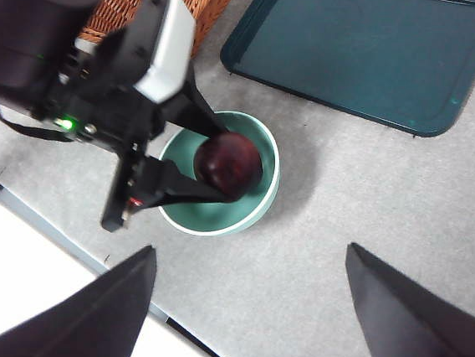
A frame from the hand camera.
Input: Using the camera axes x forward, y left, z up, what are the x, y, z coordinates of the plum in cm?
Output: (30.2, 1.8, 0.1)
